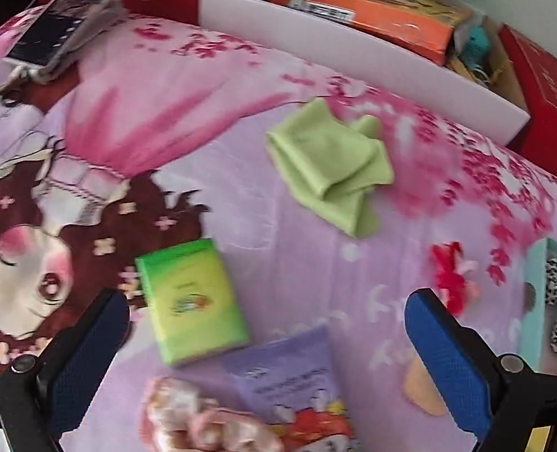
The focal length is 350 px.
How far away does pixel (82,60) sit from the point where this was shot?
0.270 m
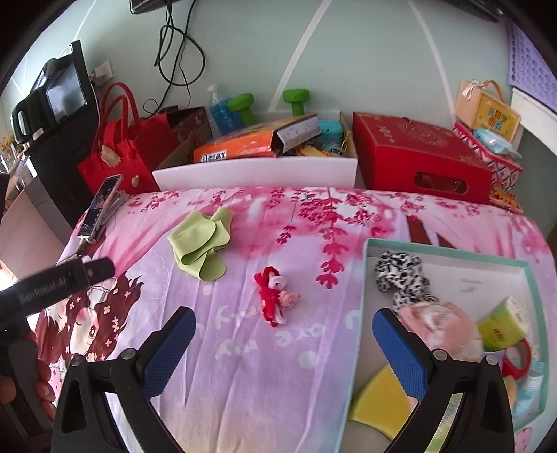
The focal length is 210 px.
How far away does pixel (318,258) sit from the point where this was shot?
0.242 m
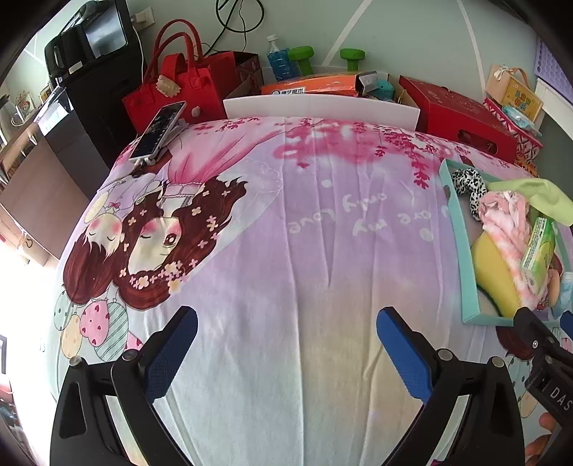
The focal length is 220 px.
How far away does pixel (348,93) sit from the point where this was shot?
0.326 m
